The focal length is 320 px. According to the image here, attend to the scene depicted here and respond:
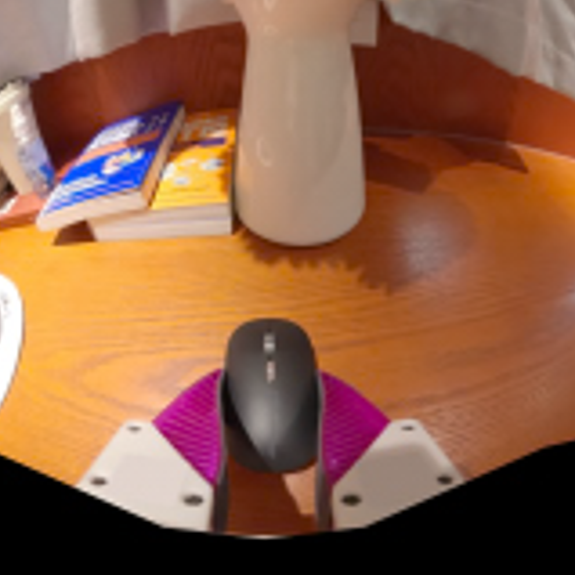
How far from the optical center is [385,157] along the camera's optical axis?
1.243ft

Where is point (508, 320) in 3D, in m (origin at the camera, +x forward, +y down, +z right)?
(0.231, 0.035, 0.199)

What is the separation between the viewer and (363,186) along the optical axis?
278mm

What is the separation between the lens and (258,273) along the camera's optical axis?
0.269m

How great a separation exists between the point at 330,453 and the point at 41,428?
231mm

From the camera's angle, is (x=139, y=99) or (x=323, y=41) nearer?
(x=323, y=41)

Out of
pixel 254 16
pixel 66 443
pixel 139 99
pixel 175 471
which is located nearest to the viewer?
pixel 175 471

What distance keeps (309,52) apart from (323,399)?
205 mm

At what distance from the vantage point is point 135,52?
0.974 ft

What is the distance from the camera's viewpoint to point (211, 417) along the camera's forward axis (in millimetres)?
113

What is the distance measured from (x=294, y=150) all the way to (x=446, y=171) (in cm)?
25.6

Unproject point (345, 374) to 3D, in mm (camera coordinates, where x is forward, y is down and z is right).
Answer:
(215, 61, 41)

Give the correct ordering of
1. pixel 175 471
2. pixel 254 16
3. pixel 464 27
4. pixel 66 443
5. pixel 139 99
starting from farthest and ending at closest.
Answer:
pixel 139 99 → pixel 464 27 → pixel 66 443 → pixel 254 16 → pixel 175 471

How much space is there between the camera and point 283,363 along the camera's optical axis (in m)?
0.140

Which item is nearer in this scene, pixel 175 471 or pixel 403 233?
pixel 175 471

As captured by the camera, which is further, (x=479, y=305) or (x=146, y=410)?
(x=479, y=305)

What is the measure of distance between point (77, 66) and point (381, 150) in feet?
1.494

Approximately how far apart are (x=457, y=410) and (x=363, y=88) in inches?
15.98

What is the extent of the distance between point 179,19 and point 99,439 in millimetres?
372

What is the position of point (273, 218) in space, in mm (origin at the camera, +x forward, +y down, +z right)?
(265, -58, -12)

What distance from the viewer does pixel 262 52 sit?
0.568 ft

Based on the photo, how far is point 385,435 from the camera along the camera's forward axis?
99mm

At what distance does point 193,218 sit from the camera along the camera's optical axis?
279mm
